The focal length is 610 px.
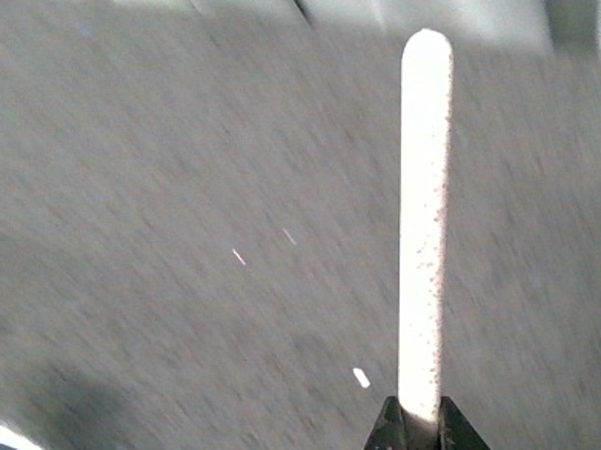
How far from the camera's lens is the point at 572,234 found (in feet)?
0.861

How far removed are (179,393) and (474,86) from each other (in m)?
0.216

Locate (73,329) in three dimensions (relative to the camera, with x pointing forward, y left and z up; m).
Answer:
(0.350, 0.127, -0.059)

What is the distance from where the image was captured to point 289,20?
38.2 centimetres

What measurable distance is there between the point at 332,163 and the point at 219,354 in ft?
0.378

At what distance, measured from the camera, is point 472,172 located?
0.965 feet

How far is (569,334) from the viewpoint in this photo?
24.5 centimetres

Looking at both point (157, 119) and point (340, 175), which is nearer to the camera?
point (340, 175)

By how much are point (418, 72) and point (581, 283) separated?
0.204 meters

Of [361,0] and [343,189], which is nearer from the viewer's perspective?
[343,189]

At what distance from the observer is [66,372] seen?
0.339 metres

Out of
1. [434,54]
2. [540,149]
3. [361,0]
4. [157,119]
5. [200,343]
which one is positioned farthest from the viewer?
[157,119]

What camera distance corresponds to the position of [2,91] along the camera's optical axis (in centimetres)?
46.3

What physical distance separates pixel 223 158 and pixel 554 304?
198 mm

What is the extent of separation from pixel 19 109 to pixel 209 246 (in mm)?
205

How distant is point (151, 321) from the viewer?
33.1 cm

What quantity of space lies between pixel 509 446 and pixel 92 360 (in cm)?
22.2

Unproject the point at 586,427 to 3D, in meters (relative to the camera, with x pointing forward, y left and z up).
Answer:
(0.227, -0.113, -0.080)

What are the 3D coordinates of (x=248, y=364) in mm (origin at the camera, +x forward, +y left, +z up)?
(297, 25, -68)

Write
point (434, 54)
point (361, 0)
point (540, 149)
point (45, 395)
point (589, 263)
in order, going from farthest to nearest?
point (361, 0), point (45, 395), point (540, 149), point (589, 263), point (434, 54)

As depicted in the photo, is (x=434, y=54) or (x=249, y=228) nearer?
(x=434, y=54)

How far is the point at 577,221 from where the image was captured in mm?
264

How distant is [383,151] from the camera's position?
1.046 ft
